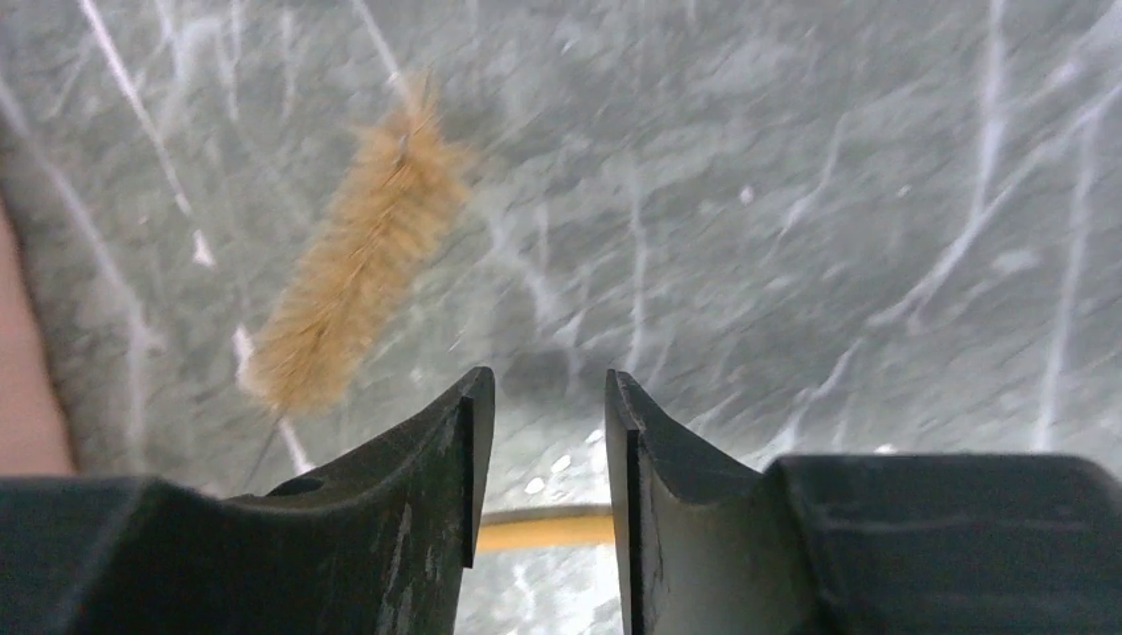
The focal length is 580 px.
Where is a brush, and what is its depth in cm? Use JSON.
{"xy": [398, 201], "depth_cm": 15.1}
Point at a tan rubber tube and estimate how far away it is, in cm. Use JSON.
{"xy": [535, 528], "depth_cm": 16.7}
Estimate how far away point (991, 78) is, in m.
0.122
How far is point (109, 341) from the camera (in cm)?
17.8
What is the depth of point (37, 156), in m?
0.166
